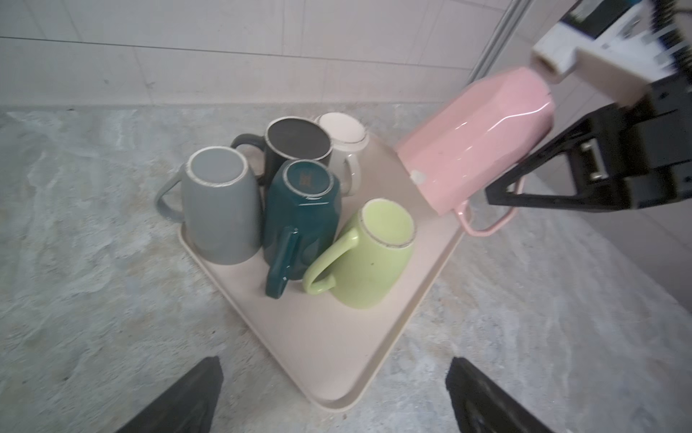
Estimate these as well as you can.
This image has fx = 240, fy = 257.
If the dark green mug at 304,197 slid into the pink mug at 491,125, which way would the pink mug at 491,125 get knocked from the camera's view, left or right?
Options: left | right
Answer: right
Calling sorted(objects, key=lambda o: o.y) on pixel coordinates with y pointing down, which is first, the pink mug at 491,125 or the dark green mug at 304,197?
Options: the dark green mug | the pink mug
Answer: the pink mug
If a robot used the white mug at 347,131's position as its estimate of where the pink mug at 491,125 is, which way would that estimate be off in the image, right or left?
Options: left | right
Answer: left
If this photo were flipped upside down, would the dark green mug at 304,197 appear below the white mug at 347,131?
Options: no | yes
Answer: no
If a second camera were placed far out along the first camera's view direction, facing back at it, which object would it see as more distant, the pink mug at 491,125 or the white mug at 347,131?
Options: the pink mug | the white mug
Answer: the pink mug
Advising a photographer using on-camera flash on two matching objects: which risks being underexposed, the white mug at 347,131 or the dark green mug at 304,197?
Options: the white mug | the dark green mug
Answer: the white mug
